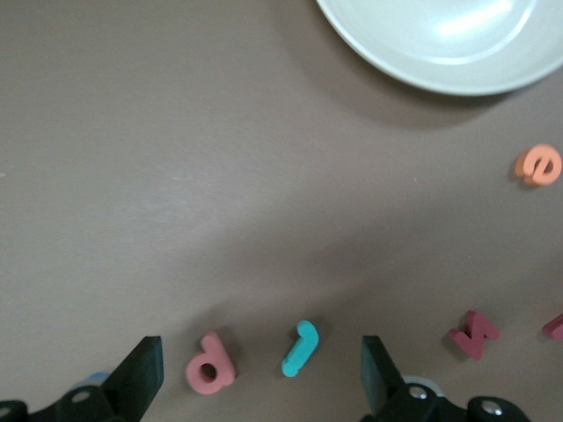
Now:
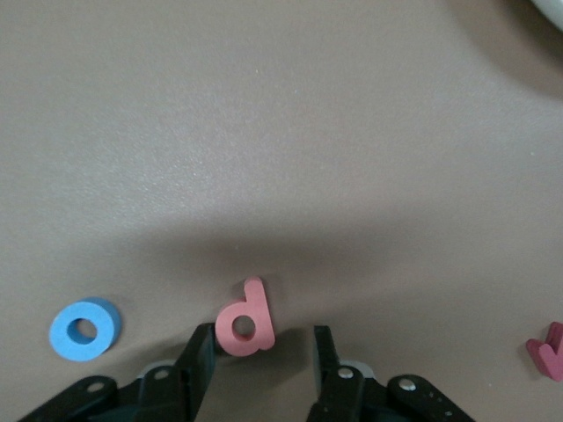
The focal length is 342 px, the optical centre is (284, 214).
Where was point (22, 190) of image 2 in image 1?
[29, 309]
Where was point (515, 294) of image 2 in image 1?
[428, 296]
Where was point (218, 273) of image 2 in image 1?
[181, 335]
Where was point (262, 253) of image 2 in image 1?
[211, 313]
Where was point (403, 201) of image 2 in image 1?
[313, 246]
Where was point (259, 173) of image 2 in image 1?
[195, 254]
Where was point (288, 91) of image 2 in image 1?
[202, 186]
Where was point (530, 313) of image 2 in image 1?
[446, 308]
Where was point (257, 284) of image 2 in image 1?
[213, 338]
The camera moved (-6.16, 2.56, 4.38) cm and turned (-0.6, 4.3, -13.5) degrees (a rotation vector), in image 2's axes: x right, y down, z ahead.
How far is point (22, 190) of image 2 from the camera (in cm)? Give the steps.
In image 1: (29, 309)
Lens distortion: small
Without the rotation = (29, 309) rotated by (0.6, -4.3, 13.5) degrees = (-29, 242)
Disparity in y = 242 − 190 = 52 px
Pixels from centre = 242 − 214 = 28 px
Depth = (focal length × move down − pixels from centre × move ahead) / disparity = (342 × 2.56 − 28 × 4.38) / 52 = (875.52 − 122.64) / 52 = 752.88 / 52 = 14.5 cm
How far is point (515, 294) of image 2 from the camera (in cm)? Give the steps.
In image 1: (428, 296)
Lens distortion: small
Without the rotation = (428, 296) rotated by (0.6, -4.3, 13.5) degrees = (377, 318)
Disparity in x = 377 − 515 = -138 px
Pixels from centre = 377 − 284 = 93 px
Depth = (focal length × move right − pixels from centre × move ahead) / disparity = (342 × (-6.16) − 93 × 4.38) / (-138) = (-2106.72 − 407.34) / (-138) = -2514.06 / (-138) = 18.2 cm
